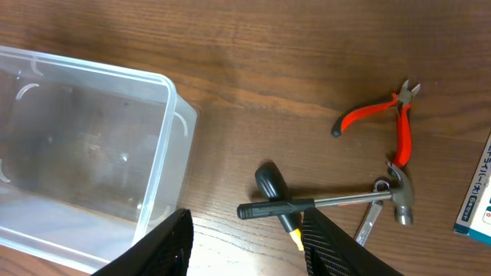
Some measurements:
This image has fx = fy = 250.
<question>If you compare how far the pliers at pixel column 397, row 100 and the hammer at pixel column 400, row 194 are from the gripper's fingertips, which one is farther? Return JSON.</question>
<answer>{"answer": "pliers"}</answer>
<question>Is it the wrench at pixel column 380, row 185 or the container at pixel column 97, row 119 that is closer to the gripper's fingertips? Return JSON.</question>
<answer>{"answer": "wrench"}</answer>
